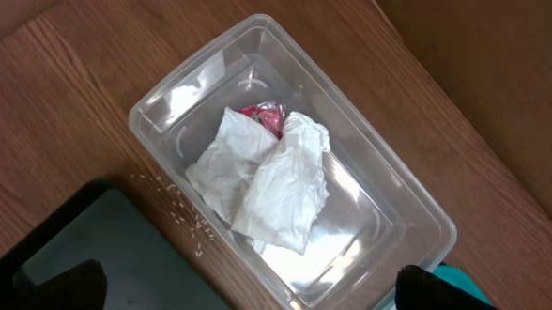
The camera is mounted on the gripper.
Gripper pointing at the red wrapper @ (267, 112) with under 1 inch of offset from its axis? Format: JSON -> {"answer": false}
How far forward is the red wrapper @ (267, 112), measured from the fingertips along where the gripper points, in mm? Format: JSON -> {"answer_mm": 310}
